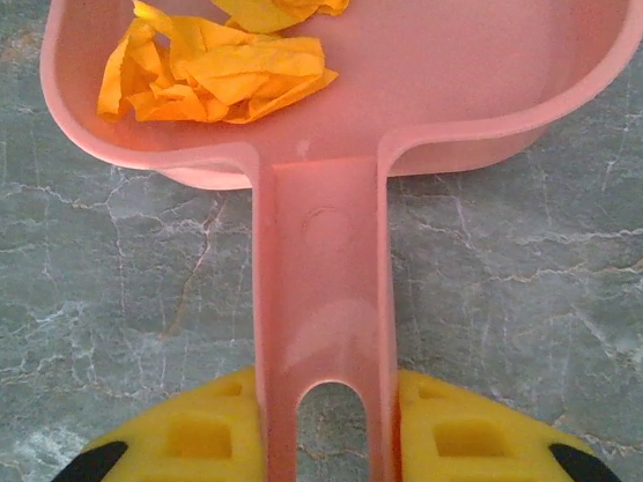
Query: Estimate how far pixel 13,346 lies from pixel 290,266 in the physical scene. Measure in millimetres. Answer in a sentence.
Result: Taking depth into account, pixel 290,266 and pixel 13,346 are 98mm apart.
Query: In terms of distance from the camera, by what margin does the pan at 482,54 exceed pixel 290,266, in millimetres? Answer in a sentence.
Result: The difference in camera distance, the pan at 482,54 minus pixel 290,266, is 28mm.
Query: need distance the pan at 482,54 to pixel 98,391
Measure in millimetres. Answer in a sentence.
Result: The 3D distance between the pan at 482,54 and pixel 98,391 comes to 143mm.
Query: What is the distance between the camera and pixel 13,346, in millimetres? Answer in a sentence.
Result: In camera coordinates, pixel 13,346 has a depth of 135mm.
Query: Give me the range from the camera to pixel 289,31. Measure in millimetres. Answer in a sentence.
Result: The distance between the camera and pixel 289,31 comes out to 129mm.
